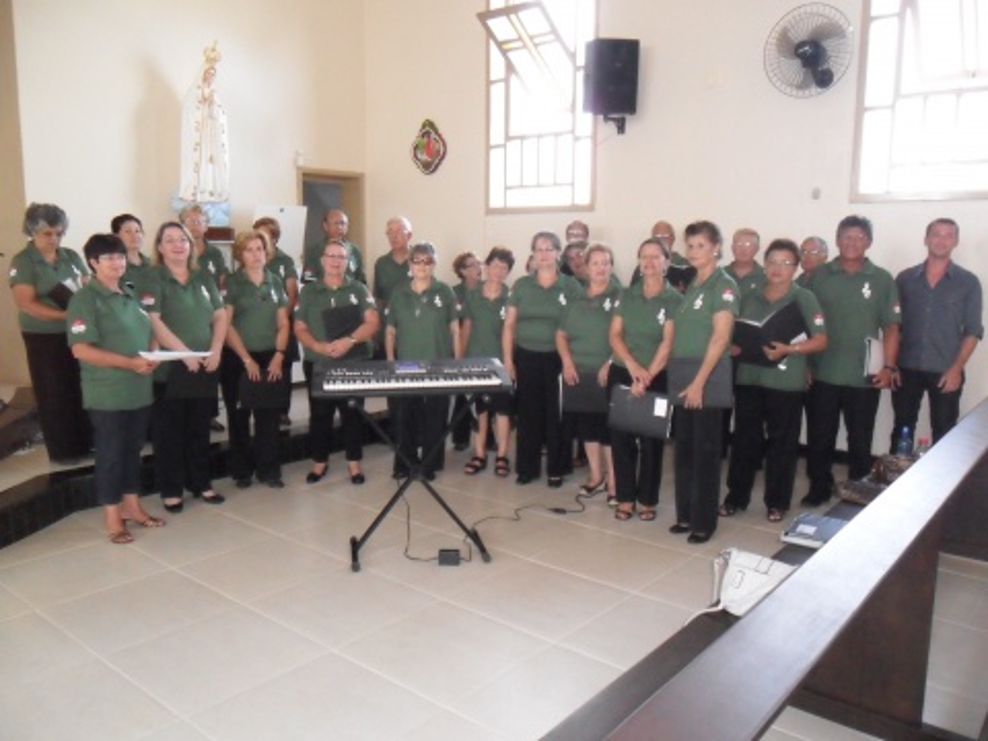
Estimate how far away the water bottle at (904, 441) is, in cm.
429.3
